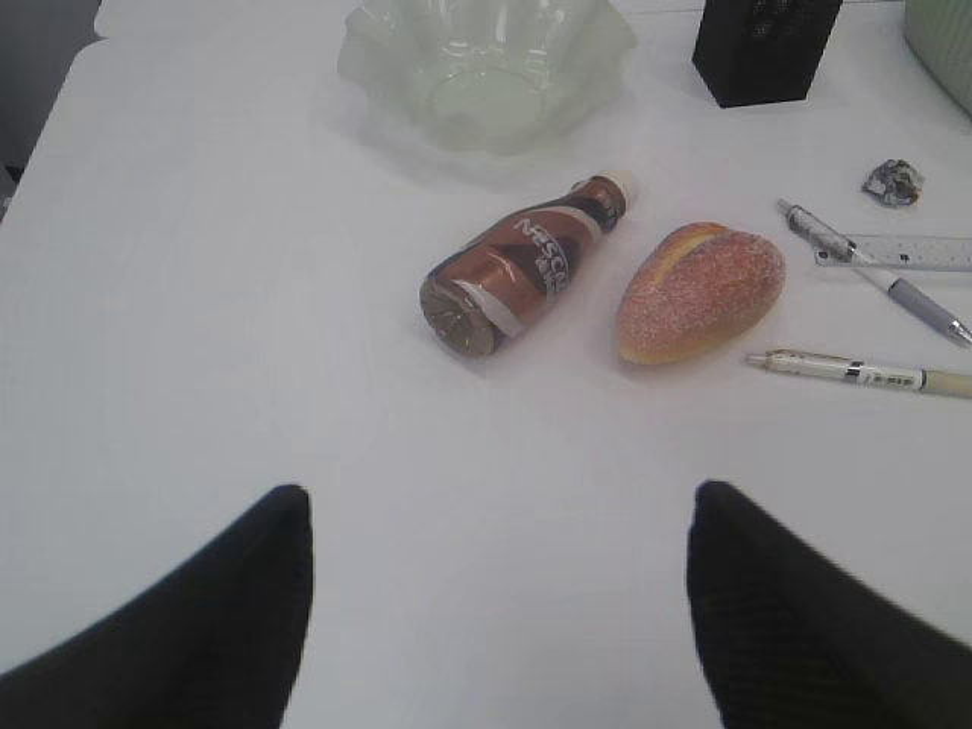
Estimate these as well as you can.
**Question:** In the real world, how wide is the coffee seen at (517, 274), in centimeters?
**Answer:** 5.6 centimeters.

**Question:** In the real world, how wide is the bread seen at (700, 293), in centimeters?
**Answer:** 6.5 centimeters.

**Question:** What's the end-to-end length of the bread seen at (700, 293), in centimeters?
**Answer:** 10.1 centimeters.

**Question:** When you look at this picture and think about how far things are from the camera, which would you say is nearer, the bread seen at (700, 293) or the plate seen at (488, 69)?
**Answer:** The bread.

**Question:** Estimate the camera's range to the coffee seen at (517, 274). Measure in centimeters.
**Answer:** 40.8 centimeters.

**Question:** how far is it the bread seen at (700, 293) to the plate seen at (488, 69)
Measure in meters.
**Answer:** 0.323 meters.

